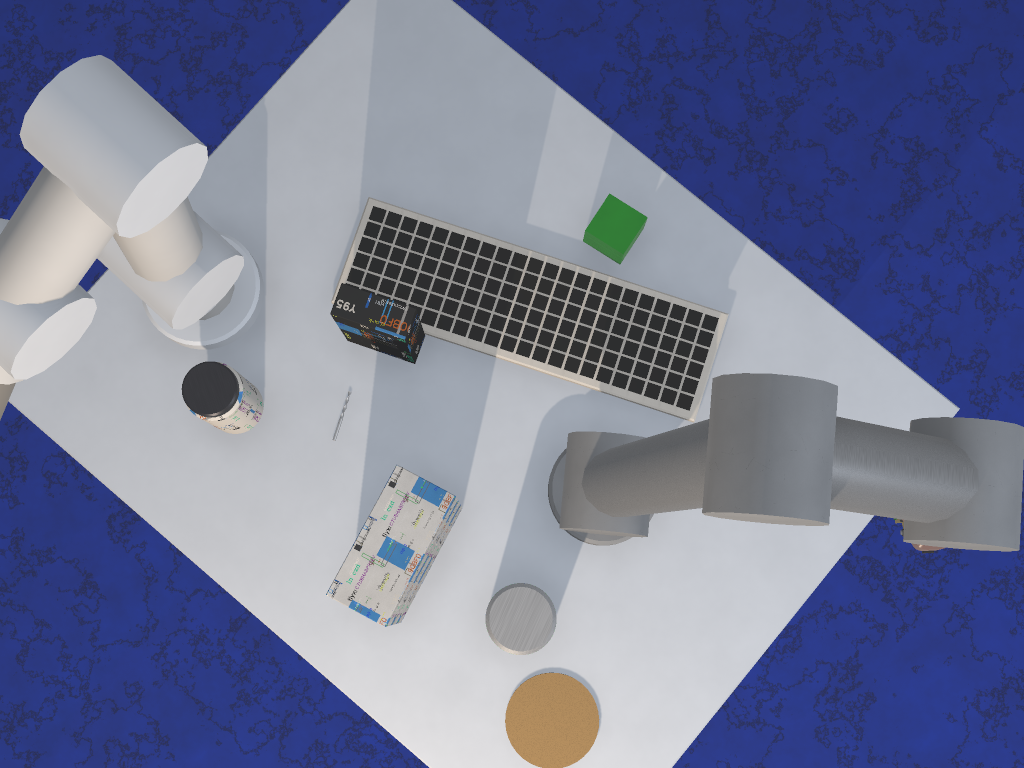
- does the camera sit more than 2 m from the box located at (395, 548)
Options: No | Yes
- No
- Range to the coaster located at (552, 720)?
Options: 1.6 m | 3.1 m
- 1.6 m
- What distance separates the can located at (520, 619) from the camera?
Options: 3.1 m | 1.5 m | 13.6 m | 6.5 m
- 1.5 m
- Can you tell if the keyboard located at (538, 309) is more than 1 m away from the camera?
Options: No | Yes
- Yes
